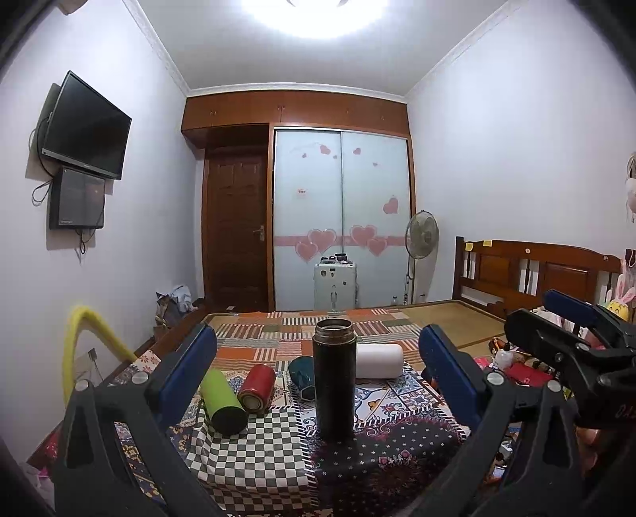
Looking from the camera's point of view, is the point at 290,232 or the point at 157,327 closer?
the point at 157,327

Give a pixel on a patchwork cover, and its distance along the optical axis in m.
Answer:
[291, 331], 1.293 m

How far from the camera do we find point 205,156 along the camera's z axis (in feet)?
9.080

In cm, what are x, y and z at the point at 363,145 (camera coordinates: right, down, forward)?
(48.7, -118.1, 239.3)

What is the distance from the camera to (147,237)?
5.416ft

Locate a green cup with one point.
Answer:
(223, 402)

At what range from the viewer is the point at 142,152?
56.22 inches

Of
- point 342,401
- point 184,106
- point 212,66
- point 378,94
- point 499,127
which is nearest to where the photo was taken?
point 342,401

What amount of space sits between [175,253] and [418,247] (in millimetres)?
2371

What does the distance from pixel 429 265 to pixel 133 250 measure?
261.0cm

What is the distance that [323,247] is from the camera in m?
2.440

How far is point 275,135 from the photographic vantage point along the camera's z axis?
228.3 cm

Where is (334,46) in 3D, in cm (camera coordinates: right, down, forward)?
(13.5, -179.3, 150.9)

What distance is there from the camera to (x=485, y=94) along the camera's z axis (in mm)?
1152

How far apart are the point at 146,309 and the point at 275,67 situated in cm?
247.9

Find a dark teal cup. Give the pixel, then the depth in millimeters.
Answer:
(302,376), 448 millimeters

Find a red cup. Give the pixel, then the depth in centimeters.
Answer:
(257, 384), 41.4 centimeters

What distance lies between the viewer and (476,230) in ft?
5.073

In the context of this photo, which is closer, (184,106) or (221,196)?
(184,106)

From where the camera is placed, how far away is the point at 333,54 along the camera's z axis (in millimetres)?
1633

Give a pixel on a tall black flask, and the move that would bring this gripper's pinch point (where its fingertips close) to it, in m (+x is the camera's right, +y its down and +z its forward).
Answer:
(334, 378), offset (0.023, 0.134, 0.178)

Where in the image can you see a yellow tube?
[70, 339]

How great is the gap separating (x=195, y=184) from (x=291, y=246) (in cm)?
159.2
